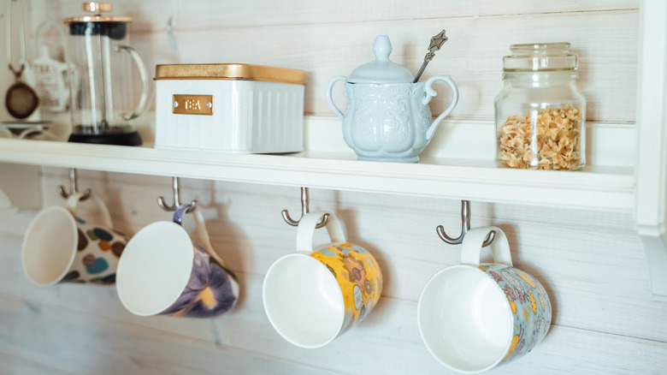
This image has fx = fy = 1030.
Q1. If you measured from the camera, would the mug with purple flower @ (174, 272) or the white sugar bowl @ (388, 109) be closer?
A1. the white sugar bowl

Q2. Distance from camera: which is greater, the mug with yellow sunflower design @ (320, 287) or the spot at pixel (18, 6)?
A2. the spot at pixel (18, 6)

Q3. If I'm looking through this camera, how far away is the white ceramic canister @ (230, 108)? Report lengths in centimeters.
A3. 98.3 centimeters

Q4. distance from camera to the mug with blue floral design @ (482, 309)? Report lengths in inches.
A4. 38.7 inches

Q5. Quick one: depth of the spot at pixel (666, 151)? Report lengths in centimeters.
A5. 75.3 centimeters

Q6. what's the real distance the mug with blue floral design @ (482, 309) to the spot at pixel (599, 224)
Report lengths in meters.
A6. 0.136 meters

